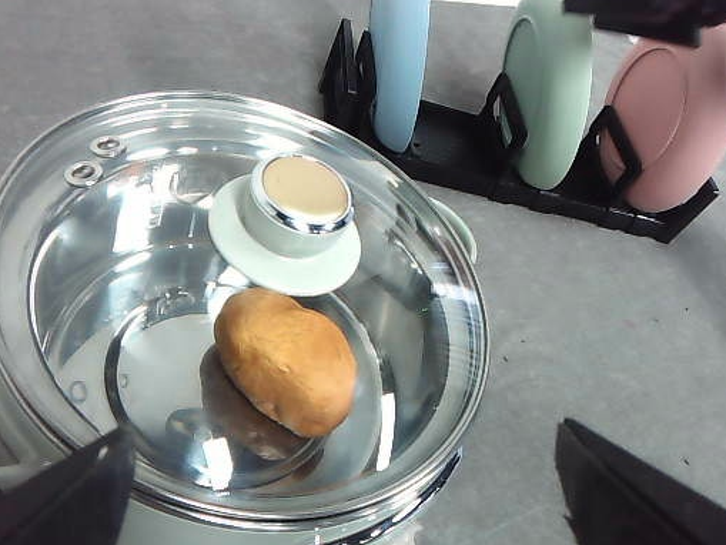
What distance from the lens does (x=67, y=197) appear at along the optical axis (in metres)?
0.32

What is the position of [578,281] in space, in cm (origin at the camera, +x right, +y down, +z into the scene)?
(21.1, 0.9, 63.9)

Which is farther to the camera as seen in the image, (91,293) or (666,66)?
(666,66)

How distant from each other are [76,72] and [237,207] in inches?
15.12

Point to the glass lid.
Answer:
(223, 286)

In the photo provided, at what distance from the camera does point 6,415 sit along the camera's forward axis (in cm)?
24.8

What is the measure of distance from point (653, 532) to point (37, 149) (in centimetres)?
29.4

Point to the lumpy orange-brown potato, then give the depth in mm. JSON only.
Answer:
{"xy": [287, 360], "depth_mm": 338}

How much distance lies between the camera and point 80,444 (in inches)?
9.27

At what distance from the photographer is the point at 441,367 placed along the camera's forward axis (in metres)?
0.35

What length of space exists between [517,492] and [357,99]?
354mm

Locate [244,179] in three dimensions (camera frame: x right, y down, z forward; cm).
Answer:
(-5.4, -4.3, 29.6)

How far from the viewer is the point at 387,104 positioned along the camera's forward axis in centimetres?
55.6

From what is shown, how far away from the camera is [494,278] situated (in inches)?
23.58

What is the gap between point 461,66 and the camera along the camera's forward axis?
83.9 cm

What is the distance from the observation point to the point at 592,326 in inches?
23.78

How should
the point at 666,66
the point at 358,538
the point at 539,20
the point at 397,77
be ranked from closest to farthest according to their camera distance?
1. the point at 358,538
2. the point at 397,77
3. the point at 539,20
4. the point at 666,66

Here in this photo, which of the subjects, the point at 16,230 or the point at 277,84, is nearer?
the point at 16,230

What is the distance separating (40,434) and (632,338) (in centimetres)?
52.7
